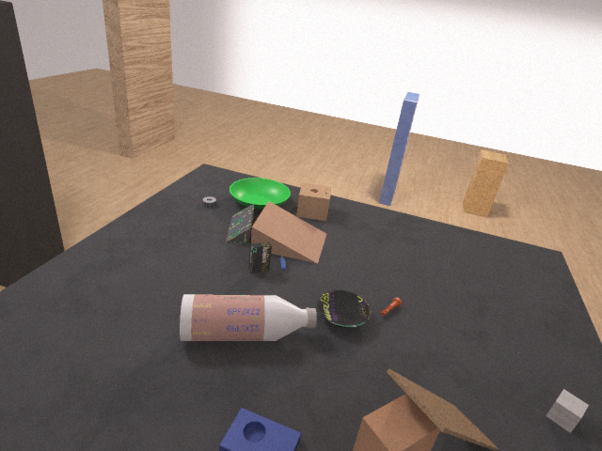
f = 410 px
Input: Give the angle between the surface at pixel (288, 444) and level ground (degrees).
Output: 0
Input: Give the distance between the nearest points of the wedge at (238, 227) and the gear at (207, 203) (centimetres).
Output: 5.4
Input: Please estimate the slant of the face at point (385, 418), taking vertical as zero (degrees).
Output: 90
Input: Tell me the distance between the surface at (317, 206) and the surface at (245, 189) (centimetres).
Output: 19.8
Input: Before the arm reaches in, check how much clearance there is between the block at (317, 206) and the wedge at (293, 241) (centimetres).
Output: 4.8
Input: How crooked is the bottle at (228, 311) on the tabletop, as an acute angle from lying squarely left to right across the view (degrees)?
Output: 7
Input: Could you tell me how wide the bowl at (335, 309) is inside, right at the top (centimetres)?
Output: 8.3
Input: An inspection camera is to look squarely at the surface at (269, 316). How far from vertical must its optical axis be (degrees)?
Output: 42
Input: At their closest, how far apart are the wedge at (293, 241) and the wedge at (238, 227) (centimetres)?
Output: 0.9
